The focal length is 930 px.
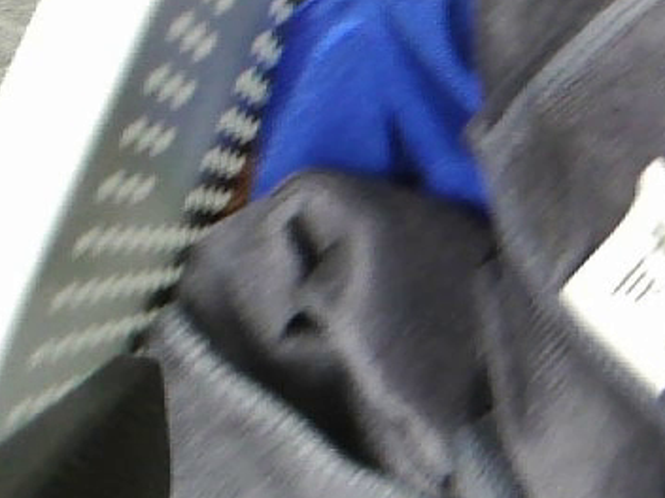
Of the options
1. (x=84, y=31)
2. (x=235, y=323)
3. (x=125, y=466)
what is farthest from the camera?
(x=235, y=323)

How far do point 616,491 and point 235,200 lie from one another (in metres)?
0.132

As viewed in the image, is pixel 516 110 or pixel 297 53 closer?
pixel 516 110

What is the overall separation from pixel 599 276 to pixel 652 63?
0.050 metres

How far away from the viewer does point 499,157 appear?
17.6 centimetres

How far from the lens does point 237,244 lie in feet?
0.735

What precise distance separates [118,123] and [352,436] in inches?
3.90

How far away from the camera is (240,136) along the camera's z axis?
249mm

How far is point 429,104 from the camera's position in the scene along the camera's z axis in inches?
9.01

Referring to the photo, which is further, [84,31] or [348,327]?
[348,327]

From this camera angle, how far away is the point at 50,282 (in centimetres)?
16.6

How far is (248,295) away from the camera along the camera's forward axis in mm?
223

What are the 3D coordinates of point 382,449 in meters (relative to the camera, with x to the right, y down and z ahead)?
(0.012, 0.047, 0.224)

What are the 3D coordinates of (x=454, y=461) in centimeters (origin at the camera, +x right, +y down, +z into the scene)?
(2.8, 4.8, 21.6)

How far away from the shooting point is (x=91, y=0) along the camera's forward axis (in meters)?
0.155

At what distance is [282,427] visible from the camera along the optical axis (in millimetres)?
214

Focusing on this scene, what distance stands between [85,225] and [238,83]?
0.227 ft

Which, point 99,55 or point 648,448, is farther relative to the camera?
point 648,448

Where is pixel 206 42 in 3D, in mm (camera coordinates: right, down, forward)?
(-25, -42, 190)

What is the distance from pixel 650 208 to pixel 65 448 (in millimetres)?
118

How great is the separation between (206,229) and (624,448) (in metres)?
0.123

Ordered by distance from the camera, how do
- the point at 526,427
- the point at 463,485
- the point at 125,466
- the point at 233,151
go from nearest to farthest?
the point at 125,466
the point at 526,427
the point at 463,485
the point at 233,151

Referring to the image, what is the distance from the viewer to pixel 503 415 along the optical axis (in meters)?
0.180
